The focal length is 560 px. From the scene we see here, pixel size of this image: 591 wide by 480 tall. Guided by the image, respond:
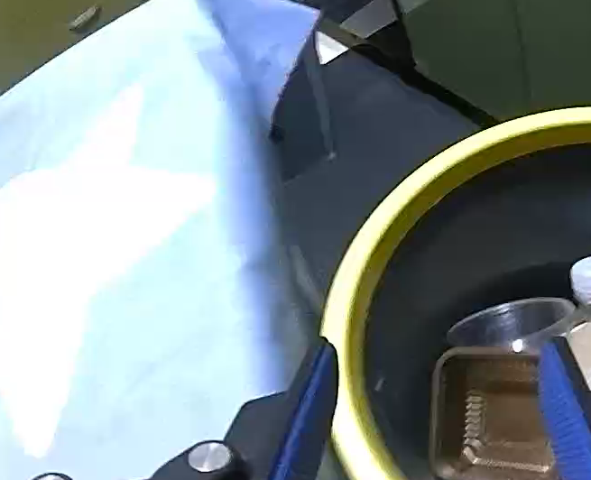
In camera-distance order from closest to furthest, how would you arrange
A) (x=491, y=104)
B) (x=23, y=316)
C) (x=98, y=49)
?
(x=23, y=316) < (x=98, y=49) < (x=491, y=104)

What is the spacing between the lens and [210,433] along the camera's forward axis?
18.0 centimetres

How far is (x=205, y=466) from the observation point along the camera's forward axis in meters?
0.081

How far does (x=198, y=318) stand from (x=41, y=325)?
0.330ft

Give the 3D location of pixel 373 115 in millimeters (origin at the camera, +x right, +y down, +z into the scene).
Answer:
(190, -309, 1351)

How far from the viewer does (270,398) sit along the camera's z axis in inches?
3.98

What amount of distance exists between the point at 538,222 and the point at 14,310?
29.0 centimetres

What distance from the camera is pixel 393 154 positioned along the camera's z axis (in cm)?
123.9

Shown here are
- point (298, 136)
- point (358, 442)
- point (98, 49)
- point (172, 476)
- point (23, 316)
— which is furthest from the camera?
point (298, 136)

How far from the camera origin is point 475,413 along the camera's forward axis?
26.4cm

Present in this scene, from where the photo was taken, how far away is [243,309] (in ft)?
0.676

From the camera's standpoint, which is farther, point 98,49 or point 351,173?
point 351,173

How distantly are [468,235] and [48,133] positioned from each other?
300 millimetres

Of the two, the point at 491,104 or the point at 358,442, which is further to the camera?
the point at 491,104

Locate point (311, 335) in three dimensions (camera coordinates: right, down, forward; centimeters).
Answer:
(0.6, 4.0, 23.3)

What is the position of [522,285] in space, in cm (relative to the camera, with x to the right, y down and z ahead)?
(13.0, 2.7, 30.1)

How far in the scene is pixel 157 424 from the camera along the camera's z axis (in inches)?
7.53

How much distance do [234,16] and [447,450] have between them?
344 millimetres

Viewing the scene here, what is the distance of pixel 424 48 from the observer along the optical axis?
1155 mm

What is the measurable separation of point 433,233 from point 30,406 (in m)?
0.215

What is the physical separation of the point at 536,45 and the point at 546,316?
0.663m

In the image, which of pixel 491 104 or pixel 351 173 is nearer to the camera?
pixel 491 104

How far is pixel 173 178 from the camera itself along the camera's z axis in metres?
0.274
